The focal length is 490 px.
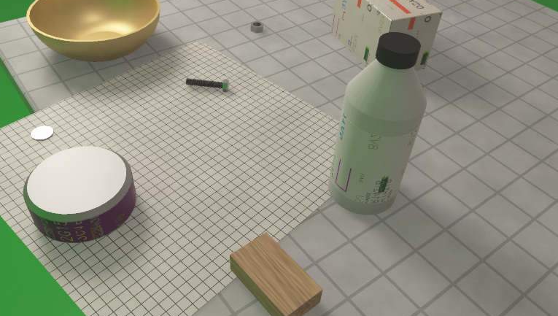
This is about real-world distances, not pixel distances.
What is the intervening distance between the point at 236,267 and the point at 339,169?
12.1 cm

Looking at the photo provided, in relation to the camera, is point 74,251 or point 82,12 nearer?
point 74,251

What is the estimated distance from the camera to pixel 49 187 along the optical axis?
0.390m

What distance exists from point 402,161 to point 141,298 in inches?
9.03

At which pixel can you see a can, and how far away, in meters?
[80, 194], 0.388 meters

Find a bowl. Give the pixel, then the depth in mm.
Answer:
[95,20], 637 mm

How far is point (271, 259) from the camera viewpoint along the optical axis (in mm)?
374

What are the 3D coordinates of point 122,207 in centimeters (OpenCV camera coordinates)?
(-12.7, 4.0, 39.9)

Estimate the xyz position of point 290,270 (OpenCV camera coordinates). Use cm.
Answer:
(0.9, 8.4, 36.8)

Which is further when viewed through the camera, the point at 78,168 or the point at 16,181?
the point at 16,181

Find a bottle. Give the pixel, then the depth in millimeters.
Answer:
(378,128), 370 millimeters

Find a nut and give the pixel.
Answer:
(257,27)

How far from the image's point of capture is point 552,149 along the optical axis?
0.521m

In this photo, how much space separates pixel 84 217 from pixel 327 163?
0.227 m

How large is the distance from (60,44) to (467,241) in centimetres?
45.7

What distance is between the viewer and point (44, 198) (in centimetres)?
38.2

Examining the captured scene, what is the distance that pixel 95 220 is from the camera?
15.01 inches

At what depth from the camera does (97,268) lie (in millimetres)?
380

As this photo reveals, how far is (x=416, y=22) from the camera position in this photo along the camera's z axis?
0.560 m

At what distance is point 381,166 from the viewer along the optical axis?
0.395 metres
